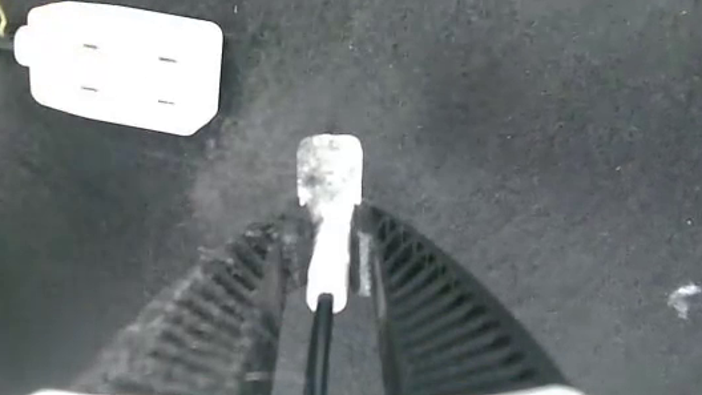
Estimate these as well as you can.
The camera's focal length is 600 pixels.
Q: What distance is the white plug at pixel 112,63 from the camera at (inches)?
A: 6.6 inches.
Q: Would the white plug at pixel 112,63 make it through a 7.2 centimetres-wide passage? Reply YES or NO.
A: YES.
